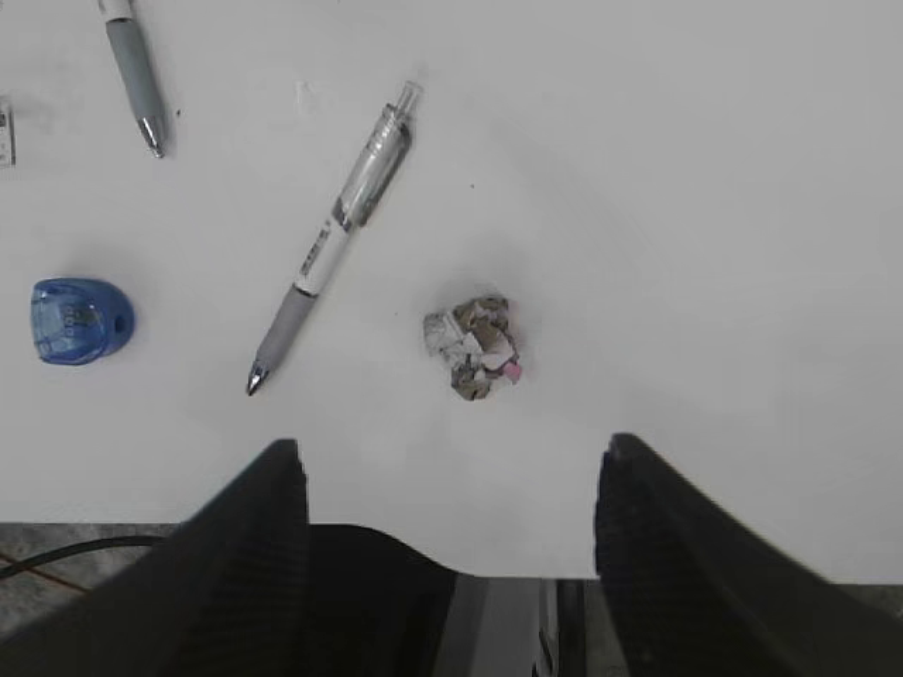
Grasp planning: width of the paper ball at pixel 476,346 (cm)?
3.0 cm.
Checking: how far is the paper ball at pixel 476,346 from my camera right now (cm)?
26.5 cm.
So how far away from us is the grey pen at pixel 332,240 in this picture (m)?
0.286 m.
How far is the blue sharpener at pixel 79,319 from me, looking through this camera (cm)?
30.2 cm.
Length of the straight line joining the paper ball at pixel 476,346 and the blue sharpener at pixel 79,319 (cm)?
17.4 cm.
